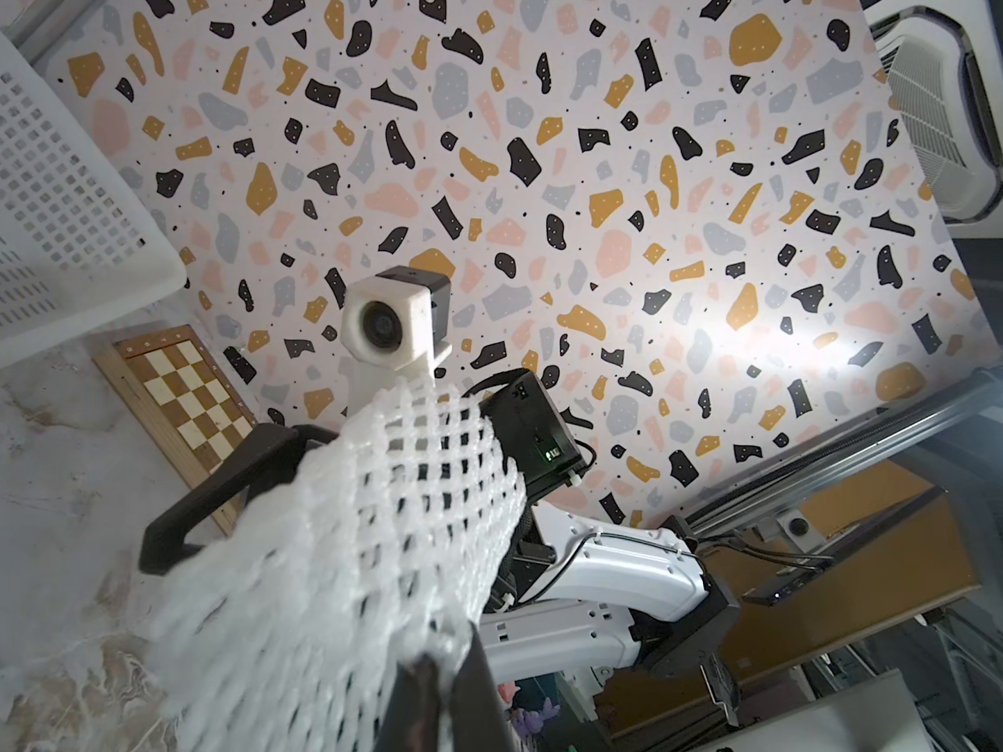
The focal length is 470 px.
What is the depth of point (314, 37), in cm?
59.0
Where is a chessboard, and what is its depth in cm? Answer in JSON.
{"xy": [164, 376], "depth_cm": 48.2}
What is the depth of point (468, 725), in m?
0.067
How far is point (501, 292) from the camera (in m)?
0.680
